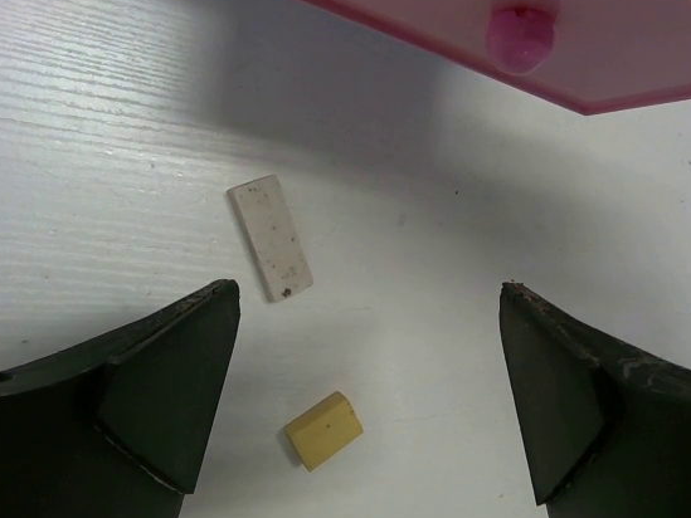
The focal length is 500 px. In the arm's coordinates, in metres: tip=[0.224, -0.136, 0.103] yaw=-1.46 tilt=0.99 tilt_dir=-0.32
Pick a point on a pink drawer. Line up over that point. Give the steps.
Pink drawer: at (597, 22)
Where the gripper would land: (274, 271)
Gap right in the picture ≈ 0.045 m
Gap up in the picture ≈ 0.076 m
Picture right, in the arm's axes = (cos(yaw), sin(yaw)) = (cos(-1.46), sin(-1.46)) = (0.111, -0.994)
Picture up, in the arm's axes = (-sin(yaw), cos(yaw)) = (0.994, 0.111)
Move = gap right × picture right + gap up × picture up = 0.045 × (0.111, -0.994) + 0.076 × (0.994, 0.111) = (0.081, -0.036) m
Target = tip + move = (0.224, -0.136) + (0.081, -0.036) = (0.305, -0.172) m
Length of the move = √(0.081² + (-0.036)²) = 0.089 m
Lined up to begin with (within 0.02 m)? 0.089 ≥ 0.02, so no
